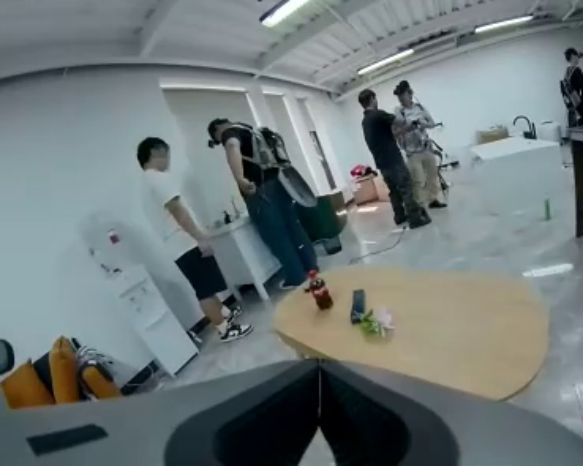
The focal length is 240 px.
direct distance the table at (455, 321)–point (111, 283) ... 1.98 m
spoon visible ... False
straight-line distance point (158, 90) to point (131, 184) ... 1.15 m
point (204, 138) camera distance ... 2.82 m
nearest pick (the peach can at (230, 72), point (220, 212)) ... Not visible
